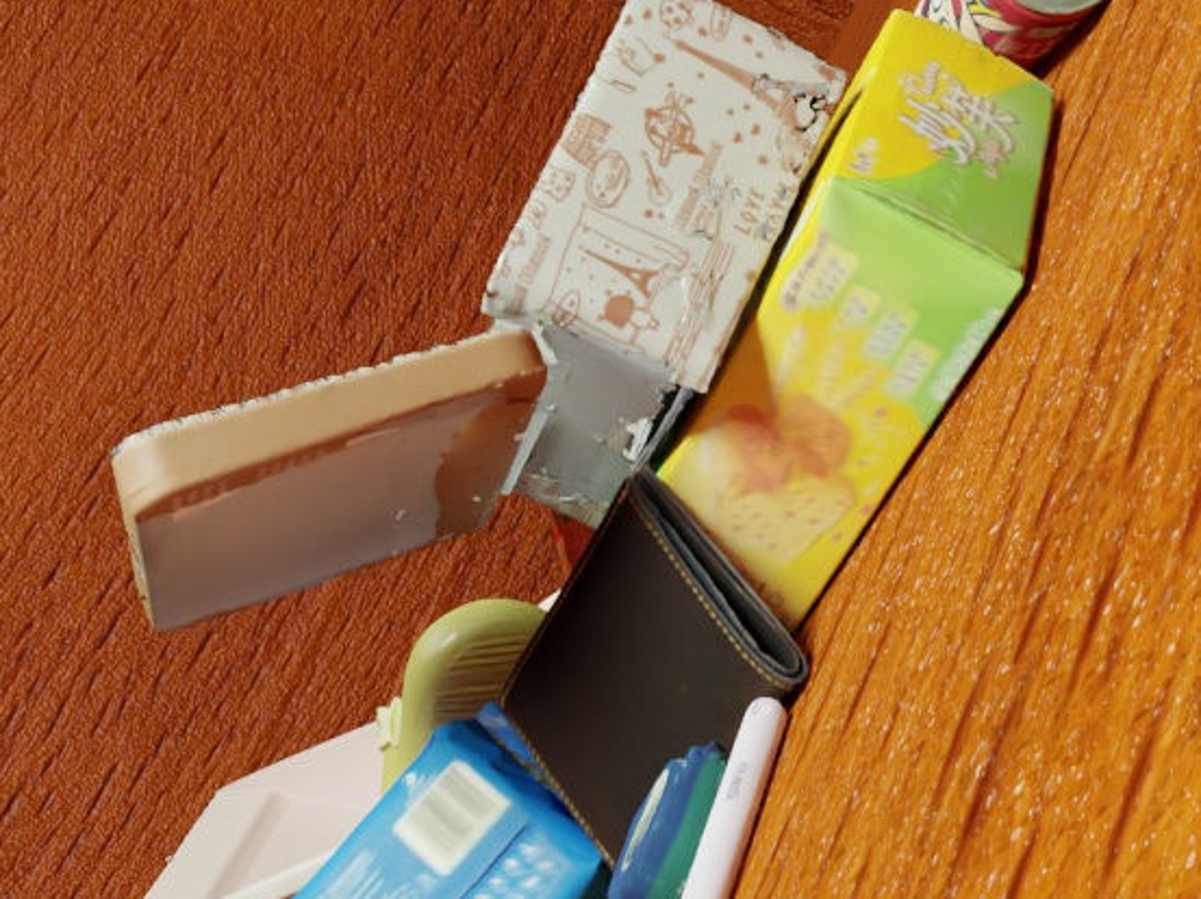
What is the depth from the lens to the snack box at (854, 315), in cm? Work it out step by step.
Edge pixels: (1004, 59), (747, 576)
Actual size across the line of sight ≈ 20.5 cm
Size in the image = √((1004 - 747)² + (576 - 59)²) = 577 px
Focal length ≈ 1990 px
Depth = focal length · actual size / size in the image = 1990 · 20.5 / 577 = 70.7 cm
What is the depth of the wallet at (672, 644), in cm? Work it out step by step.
Edge pixels: (537, 763), (744, 575)
Actual size across the line of sight ≈ 9.5 cm
Size in the image = √((744 - 537)² + (763 - 575)²) = 280 px
Depth = focal length · actual size / size in the image = 1990 · 9.5 / 280 = 67.5 cm
